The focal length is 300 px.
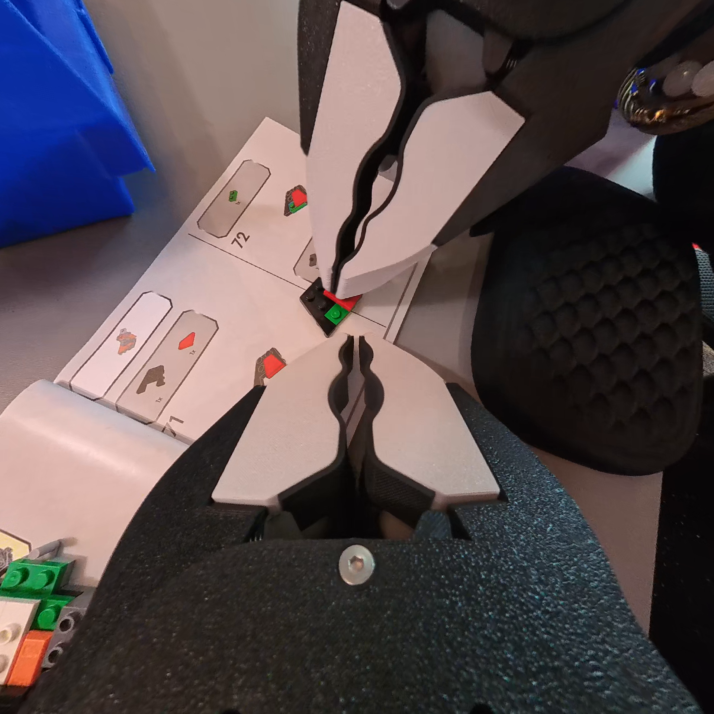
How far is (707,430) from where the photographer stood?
0.17m

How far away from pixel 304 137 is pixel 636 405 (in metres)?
0.20

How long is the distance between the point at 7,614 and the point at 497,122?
209 mm

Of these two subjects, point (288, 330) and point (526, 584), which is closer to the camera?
point (526, 584)

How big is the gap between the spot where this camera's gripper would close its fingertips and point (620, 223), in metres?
0.18

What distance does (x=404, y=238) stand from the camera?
0.361 feet

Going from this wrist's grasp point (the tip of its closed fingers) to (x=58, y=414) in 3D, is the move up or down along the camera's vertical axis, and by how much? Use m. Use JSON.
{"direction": "down", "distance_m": 0.031}

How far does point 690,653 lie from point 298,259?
26.0cm

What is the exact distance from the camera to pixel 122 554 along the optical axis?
0.06 m

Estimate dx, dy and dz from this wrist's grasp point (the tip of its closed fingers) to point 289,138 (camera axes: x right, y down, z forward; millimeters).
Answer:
(-42, -126, 40)

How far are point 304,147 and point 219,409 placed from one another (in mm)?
112

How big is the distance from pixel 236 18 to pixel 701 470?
0.40 metres

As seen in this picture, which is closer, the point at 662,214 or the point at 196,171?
the point at 196,171

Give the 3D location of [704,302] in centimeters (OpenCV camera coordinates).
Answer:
(29.1, -4.6, 25.1)

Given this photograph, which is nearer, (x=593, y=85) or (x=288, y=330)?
(x=593, y=85)

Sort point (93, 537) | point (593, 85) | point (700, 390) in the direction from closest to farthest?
point (593, 85)
point (93, 537)
point (700, 390)

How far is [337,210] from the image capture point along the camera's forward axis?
11.5 centimetres

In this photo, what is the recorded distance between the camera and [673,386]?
15.7cm

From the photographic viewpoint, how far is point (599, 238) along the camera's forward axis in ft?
0.58

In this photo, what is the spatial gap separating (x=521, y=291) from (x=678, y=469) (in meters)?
0.13

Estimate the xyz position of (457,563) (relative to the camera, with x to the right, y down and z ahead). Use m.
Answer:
(0.017, 0.034, 0.050)

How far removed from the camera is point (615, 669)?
0.128ft

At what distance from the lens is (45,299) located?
13.8cm

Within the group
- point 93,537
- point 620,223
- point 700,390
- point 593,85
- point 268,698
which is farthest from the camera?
point 620,223

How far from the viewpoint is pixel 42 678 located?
0.09 m

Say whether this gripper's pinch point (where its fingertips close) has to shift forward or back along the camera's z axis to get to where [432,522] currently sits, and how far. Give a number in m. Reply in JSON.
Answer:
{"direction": "back", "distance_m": 0.086}

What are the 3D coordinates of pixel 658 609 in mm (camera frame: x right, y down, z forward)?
(144, 120, 143)
